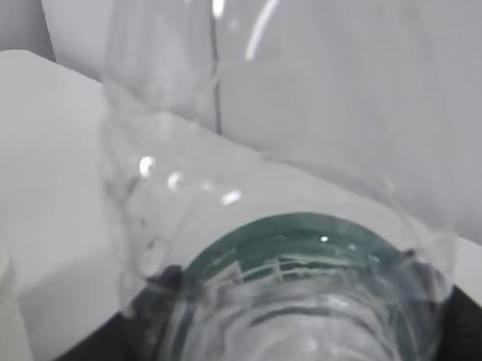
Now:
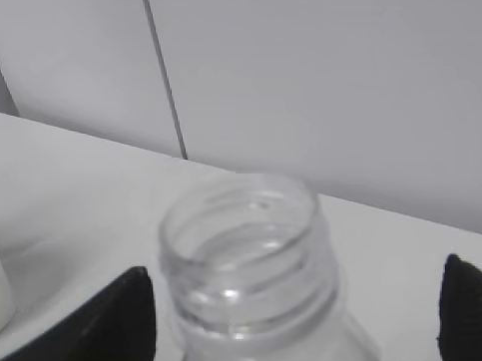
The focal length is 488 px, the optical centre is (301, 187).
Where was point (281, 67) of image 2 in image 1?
[331, 69]
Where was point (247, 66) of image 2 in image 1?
[297, 62]
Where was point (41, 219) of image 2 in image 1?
[75, 176]
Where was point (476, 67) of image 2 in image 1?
out of view
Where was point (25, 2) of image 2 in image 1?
out of view
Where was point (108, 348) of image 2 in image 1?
on the gripper
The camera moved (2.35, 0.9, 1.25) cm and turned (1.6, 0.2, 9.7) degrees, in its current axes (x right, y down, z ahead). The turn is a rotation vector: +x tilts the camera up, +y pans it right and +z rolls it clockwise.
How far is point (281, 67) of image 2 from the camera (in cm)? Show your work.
In image 1: (331, 69)
Lens distortion: small
With the camera's turn undone = (331, 69) rotated by (-1.6, -0.2, -9.7) degrees = (310, 80)
Disparity in x = 310 - 281 = 29 px
Pixels from centre = 310 - 301 = 9 px
Depth = (focal length * move right - pixels from centre * move ahead) / disparity = (488 * 2.35 - 9 * 1.25) / 29 = (1146.8 - 11.25) / 29 = 1135.55 / 29 = 39.2 cm
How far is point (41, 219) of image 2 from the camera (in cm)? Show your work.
In image 1: (75, 176)
Lens distortion: small
With the camera's turn undone = (75, 176) rotated by (-1.6, -0.2, -9.7) degrees = (75, 228)
Disparity in x = 75 - 41 = 34 px
Pixels from centre = 75 - 301 = -226 px
Depth = (focal length * move right - pixels from centre * move ahead) / disparity = (488 * 2.35 - (-226) * 1.25) / 34 = (1146.8 - (-282.5)) / 34 = 1429.3 / 34 = 42.0 cm
